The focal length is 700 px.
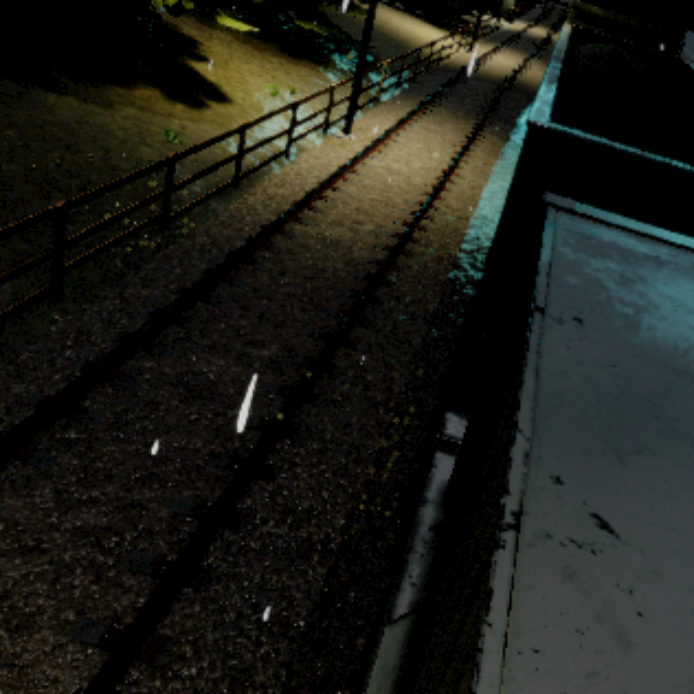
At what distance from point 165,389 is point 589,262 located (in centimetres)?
612

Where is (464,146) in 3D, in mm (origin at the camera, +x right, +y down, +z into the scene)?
(3370, -5761, 19258)

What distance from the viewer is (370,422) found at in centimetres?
891

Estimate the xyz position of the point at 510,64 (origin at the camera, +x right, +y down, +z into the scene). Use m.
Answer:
(8.94, -15.52, 36.01)

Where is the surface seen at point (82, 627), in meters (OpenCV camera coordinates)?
(-1.94, 2.09, 6.26)

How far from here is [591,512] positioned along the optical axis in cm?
206

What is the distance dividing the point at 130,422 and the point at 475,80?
26.1 m

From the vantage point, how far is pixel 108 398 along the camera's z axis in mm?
8459

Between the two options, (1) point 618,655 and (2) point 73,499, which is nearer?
(1) point 618,655

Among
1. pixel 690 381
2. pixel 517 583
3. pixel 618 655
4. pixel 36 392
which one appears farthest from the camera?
pixel 36 392

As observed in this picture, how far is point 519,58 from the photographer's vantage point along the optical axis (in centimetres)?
3907

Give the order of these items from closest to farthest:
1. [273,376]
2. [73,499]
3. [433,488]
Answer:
[433,488], [73,499], [273,376]

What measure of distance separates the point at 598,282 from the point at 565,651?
7.28 ft

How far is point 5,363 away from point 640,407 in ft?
26.0

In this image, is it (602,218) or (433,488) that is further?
(433,488)

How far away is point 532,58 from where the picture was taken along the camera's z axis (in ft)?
132

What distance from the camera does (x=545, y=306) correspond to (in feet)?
10.2

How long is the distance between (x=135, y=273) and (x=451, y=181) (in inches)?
344

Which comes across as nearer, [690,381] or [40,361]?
[690,381]

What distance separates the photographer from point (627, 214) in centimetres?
545

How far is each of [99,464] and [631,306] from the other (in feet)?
19.3

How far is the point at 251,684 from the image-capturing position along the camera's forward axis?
6.11 meters

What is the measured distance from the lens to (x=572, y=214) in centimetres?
430
